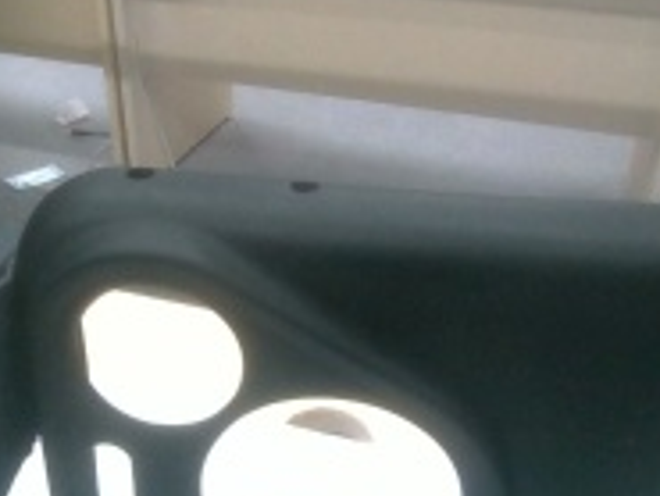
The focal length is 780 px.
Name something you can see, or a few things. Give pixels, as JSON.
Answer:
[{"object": "black phone case", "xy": [387, 408]}]

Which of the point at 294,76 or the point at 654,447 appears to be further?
the point at 294,76

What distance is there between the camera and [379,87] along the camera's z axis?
1.610 m

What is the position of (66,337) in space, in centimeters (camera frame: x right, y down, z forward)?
(-2.8, 0.9, 8.2)

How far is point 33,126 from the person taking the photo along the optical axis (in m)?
2.212

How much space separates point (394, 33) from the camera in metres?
1.537

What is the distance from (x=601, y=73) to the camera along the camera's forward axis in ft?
4.860

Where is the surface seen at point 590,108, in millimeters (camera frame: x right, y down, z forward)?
(505, -273, 1530)

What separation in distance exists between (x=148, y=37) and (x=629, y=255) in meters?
1.710

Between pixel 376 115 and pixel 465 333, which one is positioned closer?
pixel 465 333

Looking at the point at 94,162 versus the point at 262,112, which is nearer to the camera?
the point at 94,162

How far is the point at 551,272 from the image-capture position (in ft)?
0.256

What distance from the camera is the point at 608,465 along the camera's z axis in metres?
0.086

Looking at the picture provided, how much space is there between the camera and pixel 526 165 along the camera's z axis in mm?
2116

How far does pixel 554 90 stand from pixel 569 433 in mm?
1534

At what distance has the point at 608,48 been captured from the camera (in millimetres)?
1450

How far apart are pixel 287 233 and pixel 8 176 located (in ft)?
6.721
